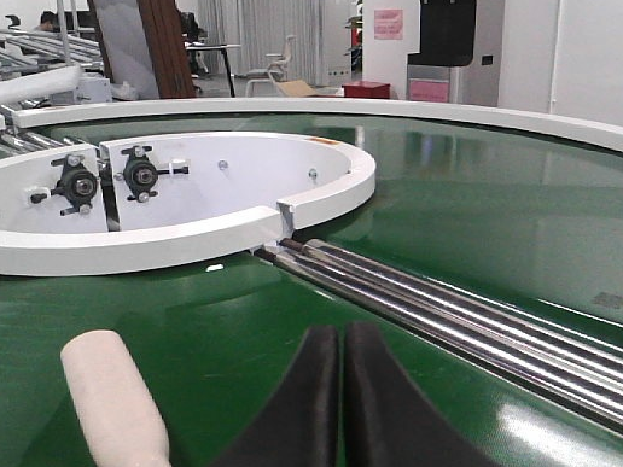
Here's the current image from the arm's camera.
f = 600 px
Is the gap between the camera and the broom at 114,419 smaller than 160 millimeters?
No.
So how far is point 580,149 from the broom at 114,419?
1053 millimeters.
Which is further into the scene, point 546,369 or point 289,251?
Point 289,251.
Which is closer: point 41,443, point 414,282?
Point 41,443.
Can you tell if point 244,147 is closer to the camera than point 452,237?
No.
Report the point-to-point distance between point 41,443 and point 414,282.
349 millimeters.
Range to point 580,149?
1133 millimeters.
Tell me how far it is between point 244,147 and point 452,237.
551 millimeters.
